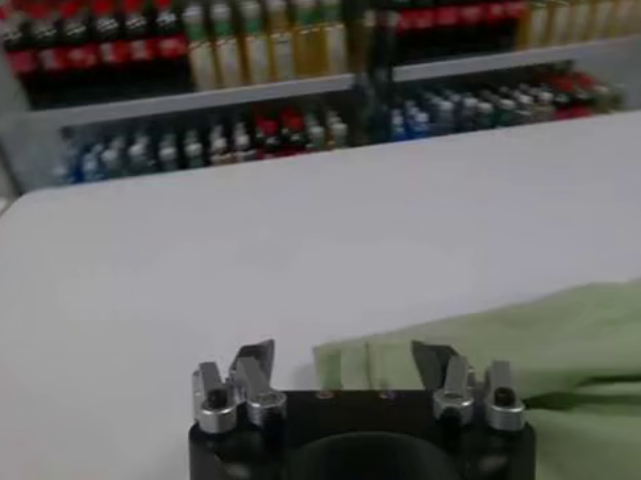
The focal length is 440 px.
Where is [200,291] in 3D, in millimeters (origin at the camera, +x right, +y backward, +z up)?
(-97, -352, -42)

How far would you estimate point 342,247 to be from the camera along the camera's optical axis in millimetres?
393

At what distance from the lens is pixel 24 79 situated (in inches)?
42.10

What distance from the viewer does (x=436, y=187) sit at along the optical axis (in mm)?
477

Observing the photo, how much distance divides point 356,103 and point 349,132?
0.396 ft

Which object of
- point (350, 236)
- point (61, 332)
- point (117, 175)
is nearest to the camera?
point (61, 332)

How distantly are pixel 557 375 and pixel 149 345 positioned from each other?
267mm

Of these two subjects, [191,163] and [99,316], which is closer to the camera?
[99,316]

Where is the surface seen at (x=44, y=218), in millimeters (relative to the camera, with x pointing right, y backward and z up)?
(-297, -463, 22)

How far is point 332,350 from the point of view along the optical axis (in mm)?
286

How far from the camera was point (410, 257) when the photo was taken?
37.8cm

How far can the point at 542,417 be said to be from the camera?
23.8 centimetres

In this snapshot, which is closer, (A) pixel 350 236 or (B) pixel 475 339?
(B) pixel 475 339

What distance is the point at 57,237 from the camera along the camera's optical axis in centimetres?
42.9

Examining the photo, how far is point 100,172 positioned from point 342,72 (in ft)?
2.401

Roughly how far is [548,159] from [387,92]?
74.2cm

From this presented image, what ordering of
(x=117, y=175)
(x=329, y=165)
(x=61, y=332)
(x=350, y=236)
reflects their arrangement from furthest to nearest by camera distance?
(x=117, y=175) → (x=329, y=165) → (x=350, y=236) → (x=61, y=332)

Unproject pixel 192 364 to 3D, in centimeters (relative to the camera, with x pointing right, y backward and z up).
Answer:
(-8.5, -28.8, -8.3)

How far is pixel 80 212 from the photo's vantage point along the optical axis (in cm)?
47.1

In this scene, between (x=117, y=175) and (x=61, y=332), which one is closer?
(x=61, y=332)

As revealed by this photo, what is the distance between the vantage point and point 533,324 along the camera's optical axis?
0.295 m

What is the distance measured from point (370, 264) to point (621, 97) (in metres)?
1.554

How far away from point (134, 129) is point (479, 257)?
126.9cm
